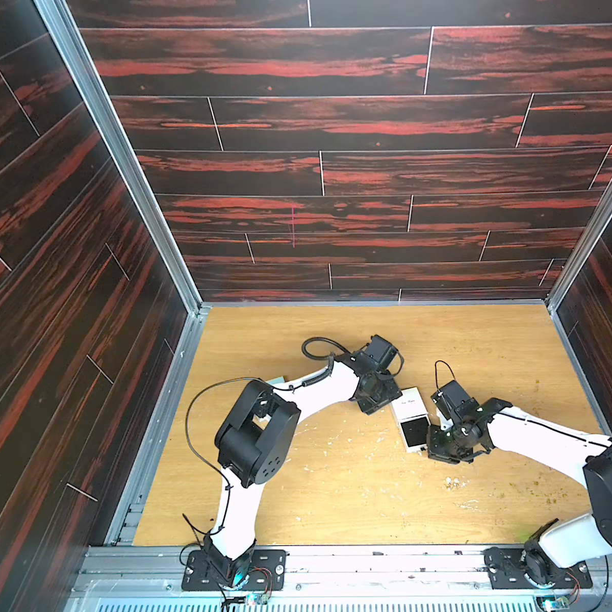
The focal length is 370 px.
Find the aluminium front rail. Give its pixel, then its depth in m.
(393, 579), 0.749 m
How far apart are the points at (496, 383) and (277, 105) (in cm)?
86.7
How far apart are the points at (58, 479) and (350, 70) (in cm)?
96.6
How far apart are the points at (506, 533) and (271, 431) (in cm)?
59.9
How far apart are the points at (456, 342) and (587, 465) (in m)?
0.692
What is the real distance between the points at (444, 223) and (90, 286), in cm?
85.4
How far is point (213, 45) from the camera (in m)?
0.710
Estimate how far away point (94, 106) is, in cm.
77.3
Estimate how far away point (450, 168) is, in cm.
88.8
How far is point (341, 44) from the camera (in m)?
0.703
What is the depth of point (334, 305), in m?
1.216
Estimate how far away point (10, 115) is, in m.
0.605
